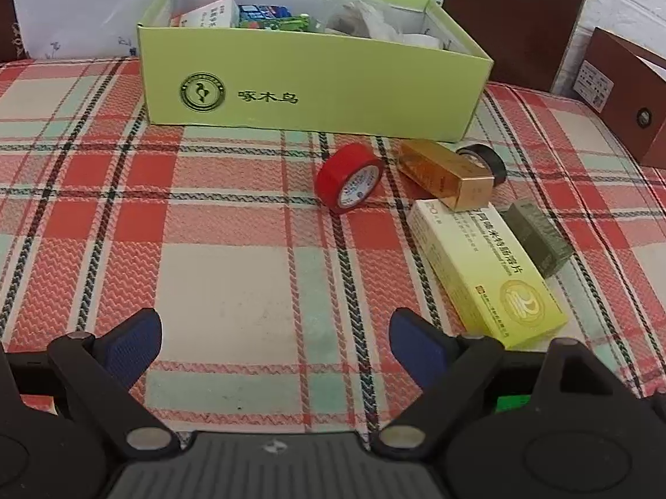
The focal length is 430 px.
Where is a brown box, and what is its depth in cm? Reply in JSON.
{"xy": [631, 103], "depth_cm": 39.4}
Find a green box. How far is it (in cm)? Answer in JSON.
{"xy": [201, 77], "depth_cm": 31.1}
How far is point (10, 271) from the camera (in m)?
0.23
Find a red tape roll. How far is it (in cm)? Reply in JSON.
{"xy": [349, 176], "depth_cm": 26.5}
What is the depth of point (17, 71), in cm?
40.1
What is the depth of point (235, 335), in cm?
22.3
